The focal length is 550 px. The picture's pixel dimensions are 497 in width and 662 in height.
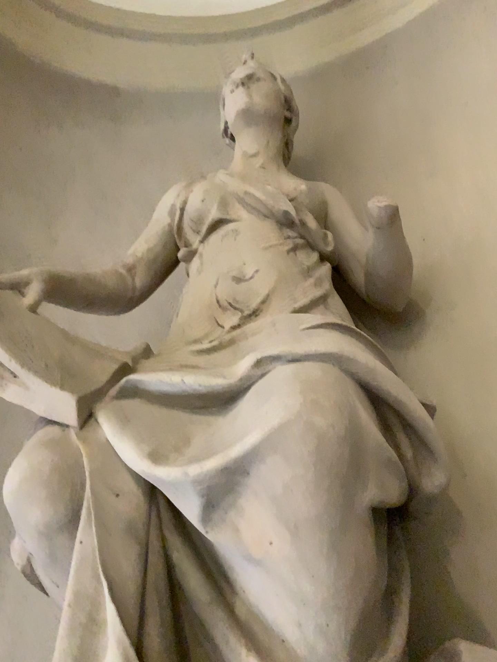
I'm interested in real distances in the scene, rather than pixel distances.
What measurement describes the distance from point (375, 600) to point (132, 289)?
57.7 inches

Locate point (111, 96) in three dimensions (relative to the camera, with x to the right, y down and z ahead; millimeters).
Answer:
(-863, -1459, 3457)

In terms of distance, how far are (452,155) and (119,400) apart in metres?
2.01

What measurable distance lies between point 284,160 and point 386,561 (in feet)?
7.59

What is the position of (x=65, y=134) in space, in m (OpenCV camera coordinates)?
(-1.08, -1.13, 3.22)

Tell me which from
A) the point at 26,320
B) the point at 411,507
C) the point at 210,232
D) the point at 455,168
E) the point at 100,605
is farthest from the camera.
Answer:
the point at 455,168

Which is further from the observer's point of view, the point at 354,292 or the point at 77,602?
the point at 354,292

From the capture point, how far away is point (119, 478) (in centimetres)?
123

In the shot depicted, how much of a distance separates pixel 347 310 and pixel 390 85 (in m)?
1.40

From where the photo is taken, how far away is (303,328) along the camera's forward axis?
1493mm

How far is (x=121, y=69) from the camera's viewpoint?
354cm

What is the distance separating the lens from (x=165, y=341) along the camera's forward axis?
190cm

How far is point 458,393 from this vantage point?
216 cm

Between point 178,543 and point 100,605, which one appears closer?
point 100,605

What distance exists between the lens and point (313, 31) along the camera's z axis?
11.3 feet

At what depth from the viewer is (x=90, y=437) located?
51.4 inches

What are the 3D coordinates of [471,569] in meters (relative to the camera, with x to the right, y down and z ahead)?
(0.76, 0.83, 1.91)

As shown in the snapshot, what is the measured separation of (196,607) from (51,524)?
37 cm

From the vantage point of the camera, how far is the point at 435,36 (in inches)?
116

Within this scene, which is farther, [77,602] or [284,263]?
[284,263]

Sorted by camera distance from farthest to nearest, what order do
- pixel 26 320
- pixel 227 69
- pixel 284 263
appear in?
pixel 227 69, pixel 284 263, pixel 26 320

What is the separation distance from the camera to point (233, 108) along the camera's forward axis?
2.50 meters

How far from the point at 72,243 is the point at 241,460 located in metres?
2.23
